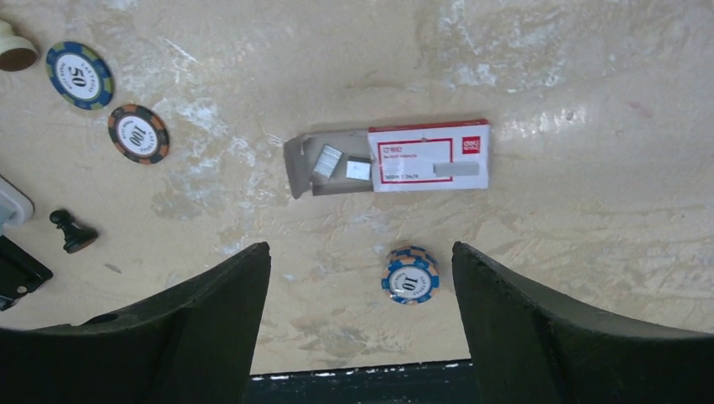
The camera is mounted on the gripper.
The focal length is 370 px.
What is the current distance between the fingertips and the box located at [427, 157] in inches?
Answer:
3.6
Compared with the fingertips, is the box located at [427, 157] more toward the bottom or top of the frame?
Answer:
top
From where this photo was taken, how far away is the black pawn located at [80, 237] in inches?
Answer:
10.6
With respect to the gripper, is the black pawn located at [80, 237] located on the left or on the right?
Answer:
left
